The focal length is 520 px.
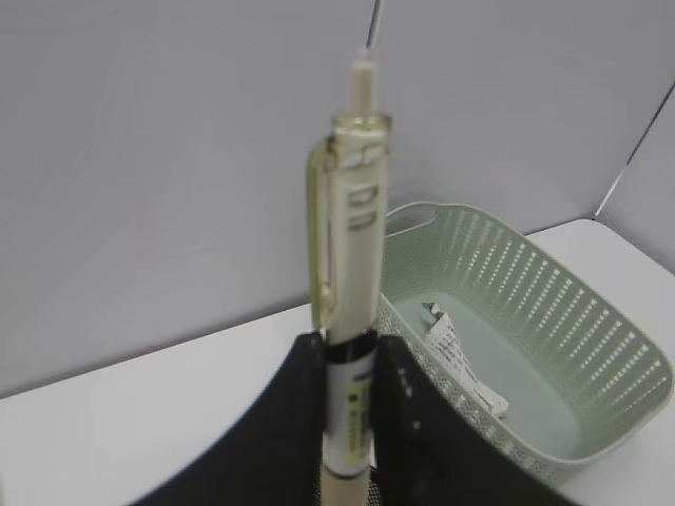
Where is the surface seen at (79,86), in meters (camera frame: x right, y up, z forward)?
(-0.121, 0.069, 0.245)

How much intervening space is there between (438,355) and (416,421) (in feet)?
1.00

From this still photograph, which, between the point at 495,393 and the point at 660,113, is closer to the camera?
the point at 495,393

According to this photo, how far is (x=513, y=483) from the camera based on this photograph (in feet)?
0.21

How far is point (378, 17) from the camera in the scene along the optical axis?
31.1cm

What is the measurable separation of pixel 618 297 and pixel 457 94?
292 mm

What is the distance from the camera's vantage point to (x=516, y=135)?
1.534ft

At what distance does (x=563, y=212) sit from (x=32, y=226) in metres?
0.55

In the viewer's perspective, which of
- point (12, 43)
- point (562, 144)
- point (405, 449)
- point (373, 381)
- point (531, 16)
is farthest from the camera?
point (562, 144)

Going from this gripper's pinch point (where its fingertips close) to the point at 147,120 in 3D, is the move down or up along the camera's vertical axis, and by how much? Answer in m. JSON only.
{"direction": "up", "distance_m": 0.092}

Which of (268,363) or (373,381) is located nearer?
(373,381)

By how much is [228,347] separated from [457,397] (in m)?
0.18

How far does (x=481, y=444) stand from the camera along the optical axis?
0.247 feet

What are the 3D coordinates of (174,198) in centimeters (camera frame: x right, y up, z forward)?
(-9.8, 2.2, 31.1)

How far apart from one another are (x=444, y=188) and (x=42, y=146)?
314 millimetres

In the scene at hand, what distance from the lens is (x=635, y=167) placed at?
0.63 m

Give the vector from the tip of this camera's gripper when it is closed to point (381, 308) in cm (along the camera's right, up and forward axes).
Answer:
(2.6, -1.5, 21.4)

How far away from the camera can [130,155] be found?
280 mm

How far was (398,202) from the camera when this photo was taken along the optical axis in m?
0.43

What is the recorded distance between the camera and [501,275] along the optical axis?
44.3cm

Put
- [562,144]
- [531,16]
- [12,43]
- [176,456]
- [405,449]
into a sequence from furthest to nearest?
[562,144]
[531,16]
[176,456]
[12,43]
[405,449]

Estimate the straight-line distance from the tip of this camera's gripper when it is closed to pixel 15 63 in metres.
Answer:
0.20

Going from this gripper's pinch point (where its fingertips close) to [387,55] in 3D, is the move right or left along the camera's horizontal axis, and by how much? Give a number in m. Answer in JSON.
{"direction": "right", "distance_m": 0.030}

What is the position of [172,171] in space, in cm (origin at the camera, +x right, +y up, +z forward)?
(-9.5, 3.7, 29.9)

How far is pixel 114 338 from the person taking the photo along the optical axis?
0.36m

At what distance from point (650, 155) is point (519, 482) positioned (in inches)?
26.07

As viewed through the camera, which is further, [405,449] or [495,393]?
[495,393]
